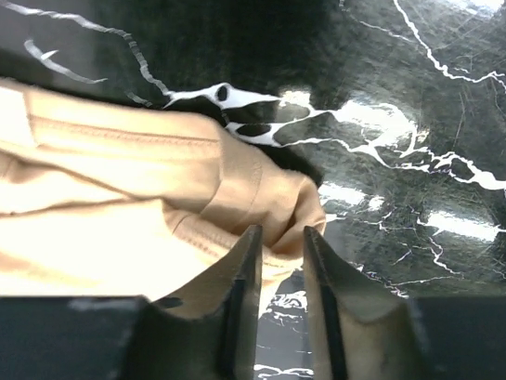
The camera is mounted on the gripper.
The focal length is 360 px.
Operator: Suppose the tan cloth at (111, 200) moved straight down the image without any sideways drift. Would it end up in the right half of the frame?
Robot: no
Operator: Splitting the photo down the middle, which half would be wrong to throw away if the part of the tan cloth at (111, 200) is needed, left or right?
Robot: left
